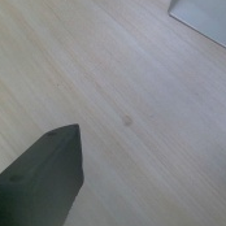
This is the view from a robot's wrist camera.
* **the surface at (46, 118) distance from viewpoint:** 0.19 m.
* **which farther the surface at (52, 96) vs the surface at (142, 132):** The surface at (52, 96).
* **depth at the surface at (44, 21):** 0.21 m.
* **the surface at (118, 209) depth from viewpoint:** 0.16 m.
